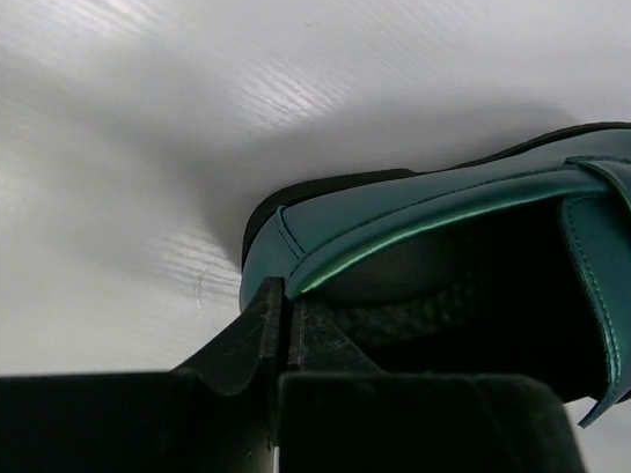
Input: Depth estimate for the spot at (313, 87), please. (in cm) A rough figure will do.
Output: About 21 centimeters.
Input: From the camera, how far is the spot at (394, 126), in cm? A rough figure will do.
Output: About 23 centimeters.
Input: what depth is the spot at (101, 463) at
(in cm) A rough figure will do.
Output: About 3 centimeters.
Input: Calculate the distance from the spot at (313, 87) to the spot at (101, 463). (in cm) A rough figure will do.
Output: About 20 centimeters.
